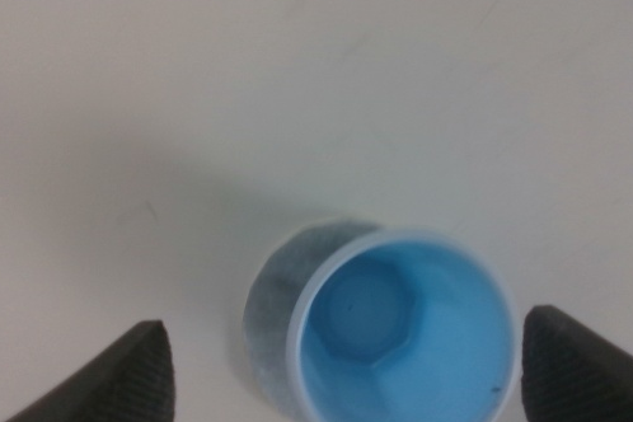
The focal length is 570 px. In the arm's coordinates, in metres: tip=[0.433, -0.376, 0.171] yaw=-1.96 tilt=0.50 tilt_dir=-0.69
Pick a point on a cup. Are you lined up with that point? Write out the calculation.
Cup: at (383, 336)
Where the gripper would land: (303, 308)
Offset right in the picture ≈ 0.034 m
Offset up in the picture ≈ -0.015 m
Picture right, in the arm's axes = (cos(yaw), sin(yaw)) = (cos(-1.96), sin(-1.96)) = (-0.379, -0.925)
Picture up, in the arm's axes = (-sin(yaw), cos(yaw)) = (0.925, -0.379)
Move = offset right × picture right + offset up × picture up = 0.034 × (-0.379, -0.925) + (-0.015) × (0.925, -0.379) = (-0.027, -0.026) m
Target = tip + move = (0.433, -0.376) + (-0.027, -0.026) = (0.406, -0.402) m
Distance to move = √((-0.027)² + (-0.026)²) = 0.037 m
Lined up (within 0.02 m)? 0.037 ≥ 0.02, so no
